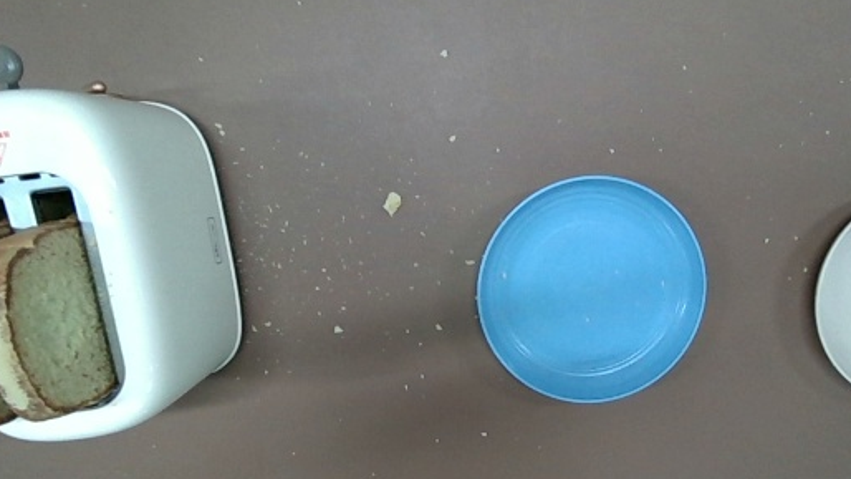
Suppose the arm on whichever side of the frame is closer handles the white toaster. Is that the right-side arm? no
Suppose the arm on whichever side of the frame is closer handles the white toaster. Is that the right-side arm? no
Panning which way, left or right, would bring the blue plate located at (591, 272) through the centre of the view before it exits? right
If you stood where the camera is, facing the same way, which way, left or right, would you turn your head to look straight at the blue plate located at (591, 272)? right
